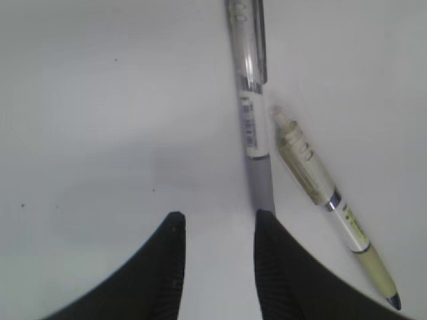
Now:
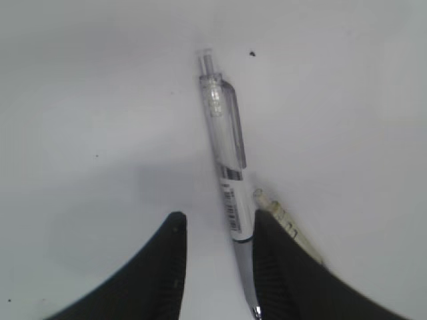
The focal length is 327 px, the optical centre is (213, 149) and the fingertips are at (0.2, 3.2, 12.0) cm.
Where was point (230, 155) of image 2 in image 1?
[252, 65]
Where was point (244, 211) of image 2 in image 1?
[262, 127]
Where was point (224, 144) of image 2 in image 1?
[246, 52]
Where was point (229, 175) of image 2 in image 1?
[249, 86]
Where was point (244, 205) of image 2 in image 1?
[262, 120]
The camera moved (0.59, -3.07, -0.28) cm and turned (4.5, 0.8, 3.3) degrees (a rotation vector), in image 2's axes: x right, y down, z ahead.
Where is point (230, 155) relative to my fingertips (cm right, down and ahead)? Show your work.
Same point in image 1: (252, 65)
Lens distortion: small
Without the rotation = (252, 65) rotated by (-4.5, -0.8, -3.3) degrees = (243, 90)
Disparity in y = 90 - 155 = -65 px
Pixels from centre = 90 - 149 = -59 px
Depth = (focal length · move down - pixels from centre · move ahead) / disparity = (327 · (-3.07) - (-59) · (-0.28)) / (-65) = (-1003.89 - 16.52) / (-65) = -1020.41 / (-65) = 15.7 cm
Right of the camera = (x - centre x) · depth / focal length = (230 - 213) · 15.7 / 327 = 0.8 cm
Down from the camera = (y - centre y) · depth / focal length = (155 - 149) · 15.7 / 327 = 0.3 cm
Offset = (right, down, depth) - fingertips = (0.8, 0.3, 15.7) - (0.2, 3.2, 12.0) = (0.6, -2.9, 3.7) cm
Between the fingers? no
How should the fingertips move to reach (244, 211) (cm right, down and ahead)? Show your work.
Same point in image 1: (262, 127)
Lens distortion: small
Without the rotation = (262, 127) rotated by (-4.5, -0.8, -3.3) degrees = (257, 150)
Disparity in y = 150 - 211 = -61 px
Pixels from centre = 150 - 149 = 1 px
Depth = (focal length · move down - pixels from centre · move ahead) / disparity = (327 · (-3.07) - 1 · (-0.28)) / (-61) = (-1003.89 - (-0.28)) / (-61) = -1003.61 / (-61) = 16.5 cm
Right of the camera = (x - centre x) · depth / focal length = (244 - 213) · 16.5 / 327 = 1.6 cm
Down from the camera = (y - centre y) · depth / focal length = (211 - 149) · 16.5 / 327 = 3.1 cm
Offset = (right, down, depth) - fingertips = (1.6, 3.1, 16.5) - (0.2, 3.2, 12.0) = (1.4, -0.1, 4.5) cm
Between the fingers? no
